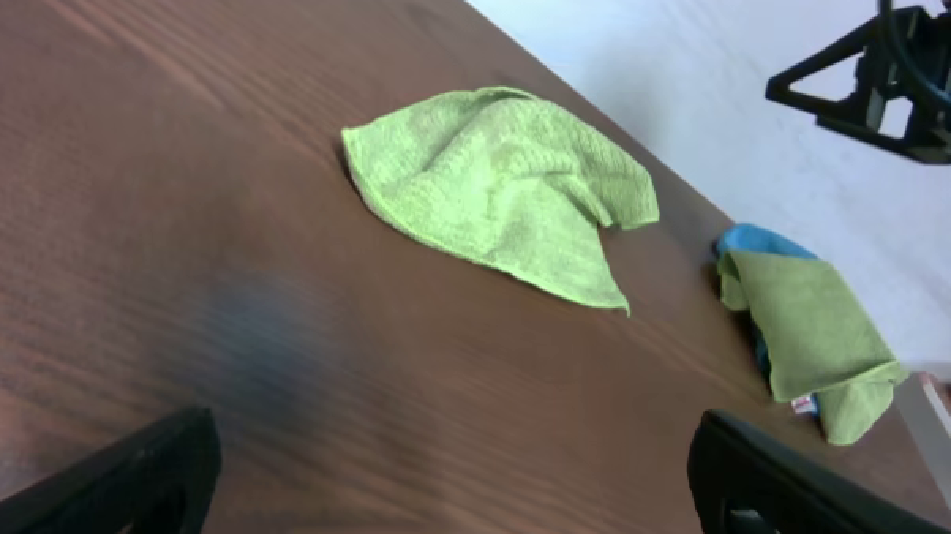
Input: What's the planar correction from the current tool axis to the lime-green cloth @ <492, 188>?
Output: Right 3.4 centimeters; down 6.4 centimeters.
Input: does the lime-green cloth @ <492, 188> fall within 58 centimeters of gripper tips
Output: Yep.
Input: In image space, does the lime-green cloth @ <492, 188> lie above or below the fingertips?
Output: Above.
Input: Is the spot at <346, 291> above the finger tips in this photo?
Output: Yep.
